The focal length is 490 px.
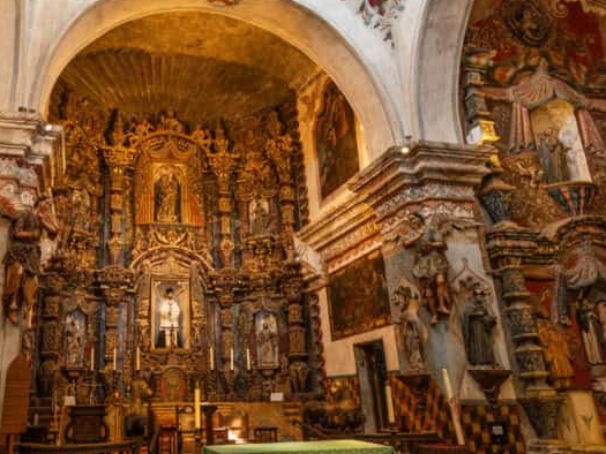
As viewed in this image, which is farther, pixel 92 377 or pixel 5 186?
pixel 92 377

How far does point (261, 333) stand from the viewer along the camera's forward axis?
1147 centimetres

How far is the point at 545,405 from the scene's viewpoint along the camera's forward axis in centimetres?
755

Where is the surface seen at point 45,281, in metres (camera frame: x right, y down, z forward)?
(-5.45, 1.15, 9.48)

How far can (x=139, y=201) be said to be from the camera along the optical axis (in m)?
12.1

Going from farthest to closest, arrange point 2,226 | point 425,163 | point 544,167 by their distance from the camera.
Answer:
point 544,167, point 425,163, point 2,226

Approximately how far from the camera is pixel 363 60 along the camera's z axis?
8720mm

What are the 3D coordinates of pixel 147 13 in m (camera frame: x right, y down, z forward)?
(-2.70, -3.65, 8.24)

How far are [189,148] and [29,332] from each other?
7706mm

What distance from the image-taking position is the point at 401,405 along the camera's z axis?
768 centimetres

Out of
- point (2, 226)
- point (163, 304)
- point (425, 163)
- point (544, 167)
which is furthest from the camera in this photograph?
point (163, 304)

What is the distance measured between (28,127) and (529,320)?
748 centimetres

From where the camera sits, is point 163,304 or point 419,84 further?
point 163,304

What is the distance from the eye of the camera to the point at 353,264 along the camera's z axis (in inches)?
381

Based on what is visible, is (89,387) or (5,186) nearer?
(5,186)

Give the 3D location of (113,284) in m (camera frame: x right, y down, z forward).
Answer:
(-4.44, 1.33, 10.80)

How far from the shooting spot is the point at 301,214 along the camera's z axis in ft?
39.9

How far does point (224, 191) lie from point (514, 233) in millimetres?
6808

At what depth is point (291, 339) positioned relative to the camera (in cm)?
1120

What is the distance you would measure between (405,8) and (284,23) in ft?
6.46

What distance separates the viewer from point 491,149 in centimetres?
853

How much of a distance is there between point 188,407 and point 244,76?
798 centimetres

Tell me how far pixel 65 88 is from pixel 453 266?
9415 mm
